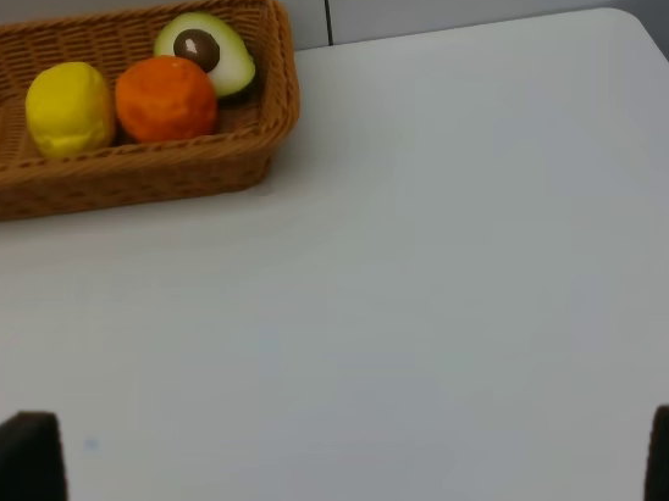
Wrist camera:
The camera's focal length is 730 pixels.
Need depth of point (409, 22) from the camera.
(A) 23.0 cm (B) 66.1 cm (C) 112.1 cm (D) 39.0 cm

(B) 66.1 cm

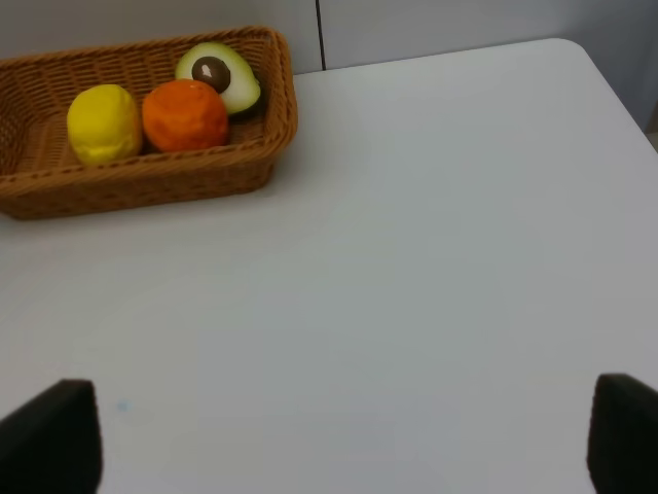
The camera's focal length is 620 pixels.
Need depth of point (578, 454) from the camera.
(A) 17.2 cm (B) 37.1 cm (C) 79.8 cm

(B) 37.1 cm

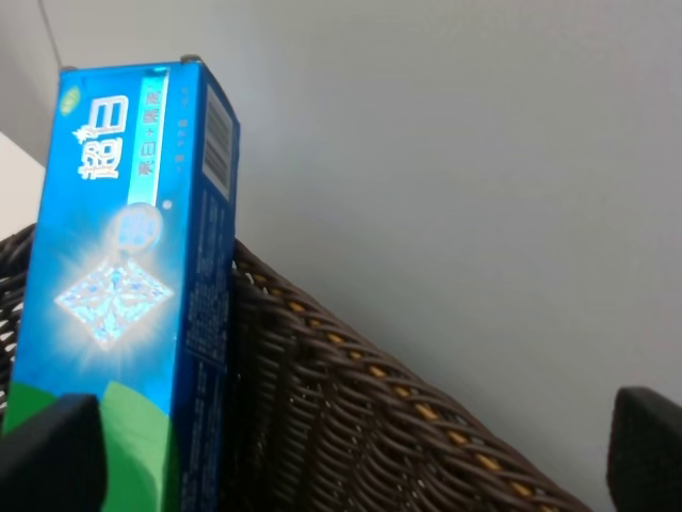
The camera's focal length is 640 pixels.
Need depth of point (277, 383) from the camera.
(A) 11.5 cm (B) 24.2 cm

(B) 24.2 cm

